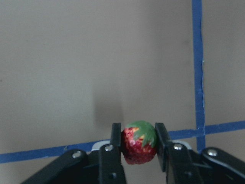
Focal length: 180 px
The camera is separated from the spot at pixel (37, 40) by 159 mm.
From the camera, the spot at pixel (172, 40) is more distant than the strawberry at (139, 142) by 38 mm.
The camera is separated from the spot at pixel (11, 21) by 154 mm.
The distance from the strawberry at (139, 142) to the spot at pixel (126, 38) is 93 mm.
